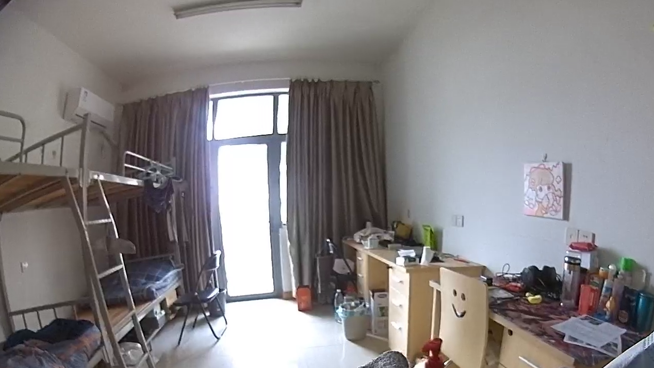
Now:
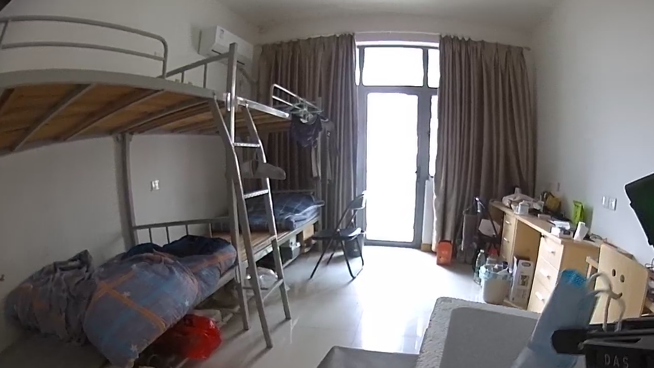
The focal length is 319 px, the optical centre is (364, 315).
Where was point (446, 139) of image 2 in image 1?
[296, 184]
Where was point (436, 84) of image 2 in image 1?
[285, 130]
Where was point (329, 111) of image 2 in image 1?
[183, 170]
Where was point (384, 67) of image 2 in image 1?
[236, 118]
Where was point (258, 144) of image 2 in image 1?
[109, 219]
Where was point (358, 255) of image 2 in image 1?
[221, 314]
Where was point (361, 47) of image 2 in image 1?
[214, 100]
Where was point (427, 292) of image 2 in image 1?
[293, 341]
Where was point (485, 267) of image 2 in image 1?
[342, 306]
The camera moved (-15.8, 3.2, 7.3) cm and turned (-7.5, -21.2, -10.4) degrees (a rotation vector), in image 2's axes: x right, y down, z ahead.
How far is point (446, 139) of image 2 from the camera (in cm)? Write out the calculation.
In image 1: (296, 184)
Lens distortion: too large to triangulate
Depth by eye ≈ 308.0 cm
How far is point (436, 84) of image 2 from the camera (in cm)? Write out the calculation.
In image 1: (285, 130)
Lens distortion: too large to triangulate
Depth by eye ≈ 292.7 cm
